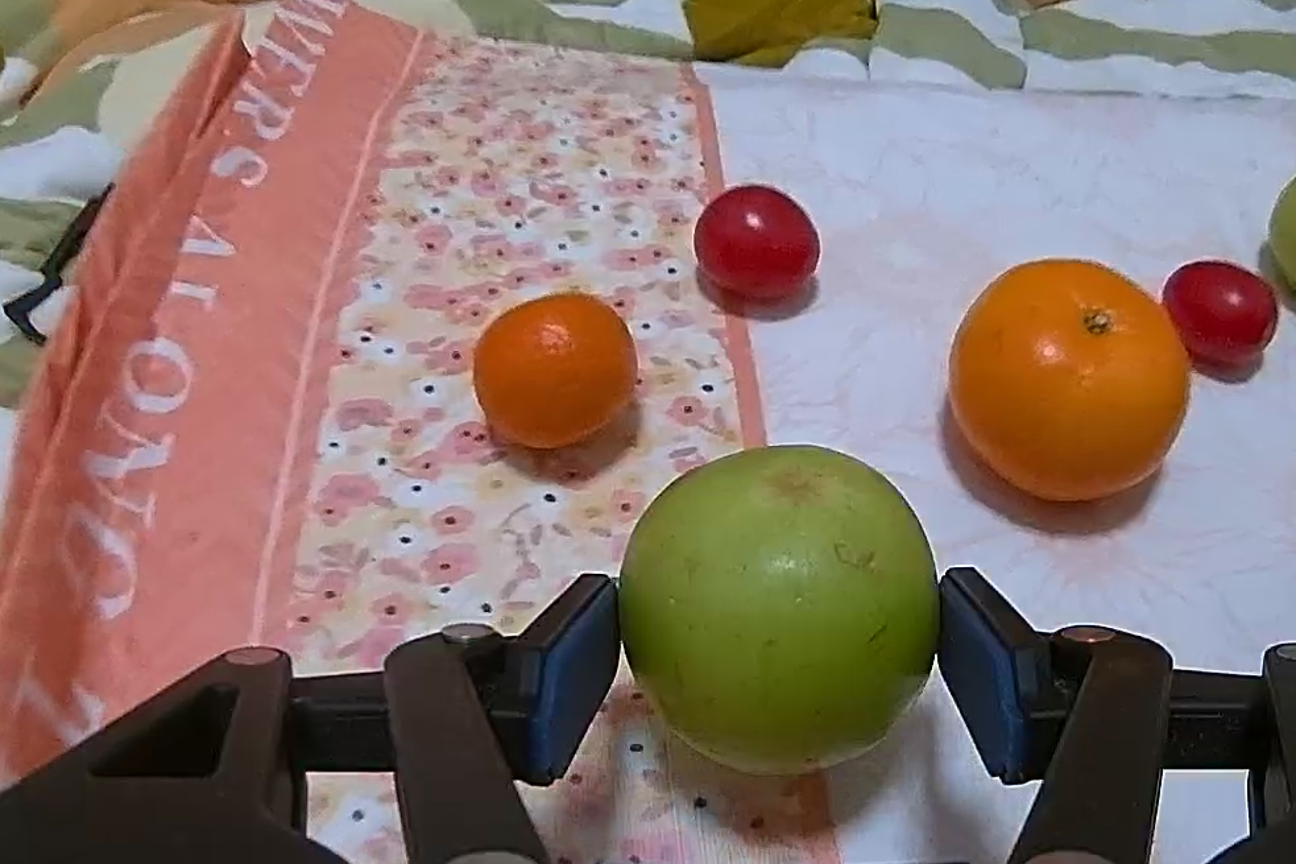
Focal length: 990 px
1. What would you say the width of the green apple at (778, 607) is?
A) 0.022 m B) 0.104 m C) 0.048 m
C) 0.048 m
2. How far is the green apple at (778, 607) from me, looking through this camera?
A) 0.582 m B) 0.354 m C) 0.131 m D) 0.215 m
C) 0.131 m
